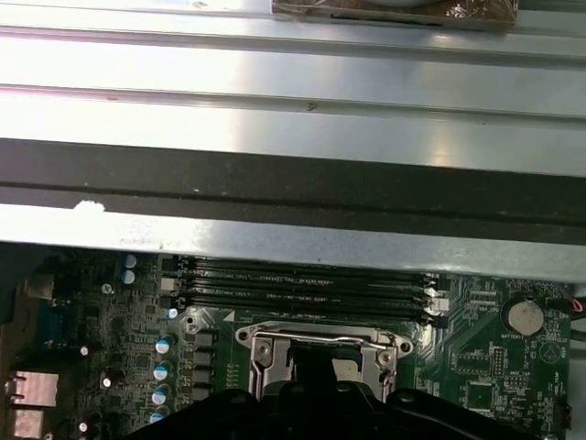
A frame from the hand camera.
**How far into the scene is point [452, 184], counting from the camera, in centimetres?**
6.3 cm

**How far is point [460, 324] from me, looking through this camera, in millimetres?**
210 mm

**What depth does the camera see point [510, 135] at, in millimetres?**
236 mm

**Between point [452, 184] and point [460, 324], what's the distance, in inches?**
6.9 in

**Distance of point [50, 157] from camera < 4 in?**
yes

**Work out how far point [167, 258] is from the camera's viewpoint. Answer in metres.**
0.204 m

